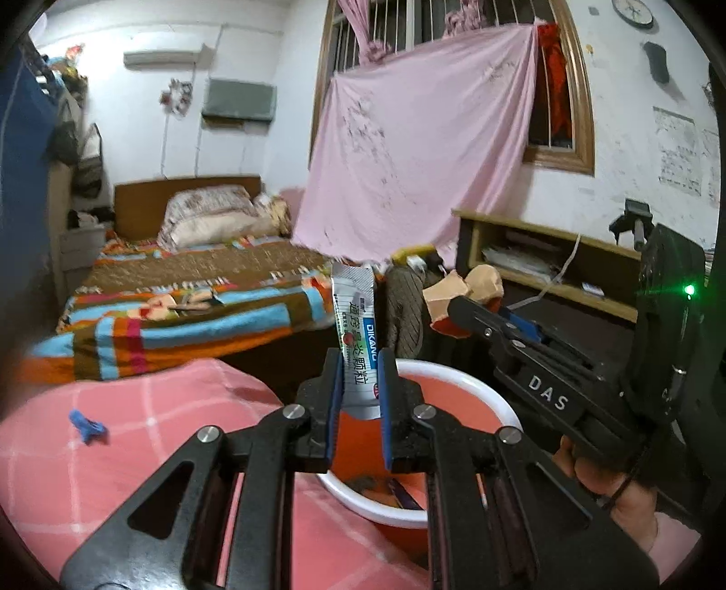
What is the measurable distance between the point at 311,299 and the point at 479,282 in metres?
0.651

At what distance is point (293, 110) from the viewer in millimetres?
1988

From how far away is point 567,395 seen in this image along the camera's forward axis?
3.15 inches

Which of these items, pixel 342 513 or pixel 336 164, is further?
pixel 336 164

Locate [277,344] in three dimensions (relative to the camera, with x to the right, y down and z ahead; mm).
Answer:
(-215, 148, 717)

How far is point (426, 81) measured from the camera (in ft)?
3.445

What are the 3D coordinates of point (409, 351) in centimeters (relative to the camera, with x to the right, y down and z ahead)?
(17.2, 20.8, 90.0)

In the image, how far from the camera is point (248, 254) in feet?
5.002

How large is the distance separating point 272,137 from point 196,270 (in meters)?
1.795

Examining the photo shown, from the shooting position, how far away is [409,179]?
48.89 inches

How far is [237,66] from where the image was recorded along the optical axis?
6.266 ft

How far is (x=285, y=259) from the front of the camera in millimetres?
1411

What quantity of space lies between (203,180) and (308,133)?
1053mm

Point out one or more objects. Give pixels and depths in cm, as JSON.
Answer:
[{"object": "orange bin", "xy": [458, 386], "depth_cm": 39.2}, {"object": "white sachet", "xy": [357, 345], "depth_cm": 12.3}]

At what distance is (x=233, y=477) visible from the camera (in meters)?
0.061

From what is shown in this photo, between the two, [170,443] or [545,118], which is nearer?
[170,443]

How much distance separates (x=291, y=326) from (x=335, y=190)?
1145 mm

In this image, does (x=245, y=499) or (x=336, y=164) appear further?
(x=336, y=164)
